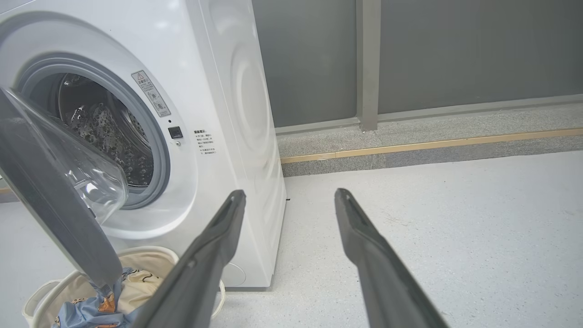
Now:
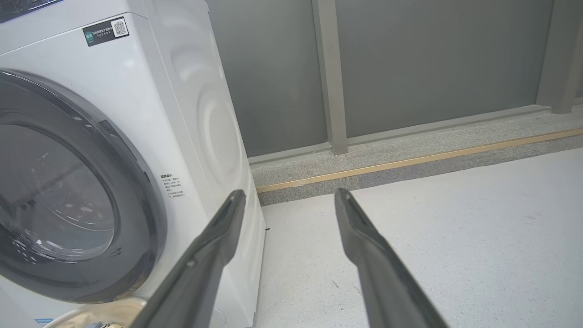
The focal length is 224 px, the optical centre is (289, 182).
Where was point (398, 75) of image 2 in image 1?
[442, 48]
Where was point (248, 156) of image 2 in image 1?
[275, 126]
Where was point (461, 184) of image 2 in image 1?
[497, 172]
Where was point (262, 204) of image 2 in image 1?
[284, 175]
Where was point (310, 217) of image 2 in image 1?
[332, 192]
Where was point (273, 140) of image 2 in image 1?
[299, 111]
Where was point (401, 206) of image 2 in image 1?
[428, 189]
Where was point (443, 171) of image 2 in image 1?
[478, 157]
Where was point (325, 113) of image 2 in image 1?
[357, 86]
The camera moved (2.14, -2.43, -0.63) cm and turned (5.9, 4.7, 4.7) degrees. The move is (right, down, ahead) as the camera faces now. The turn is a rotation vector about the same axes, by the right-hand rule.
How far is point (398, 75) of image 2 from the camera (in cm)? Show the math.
Match in image 1: (442, 48)
Lens distortion: small
Without the rotation = (442, 48) rotated by (-5.9, -4.7, -4.7) degrees = (400, 73)
Disparity in x = 400 − 398 = 2 px, too small to triangulate
Depth ≈ 135.9 cm
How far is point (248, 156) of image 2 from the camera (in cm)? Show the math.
Match in image 1: (275, 126)
Lens distortion: small
Without the rotation = (275, 126) rotated by (-5.9, -4.7, -4.7) degrees = (253, 152)
Disparity in x = 253 − 248 = 5 px, too small to triangulate
Depth ≈ 149.7 cm
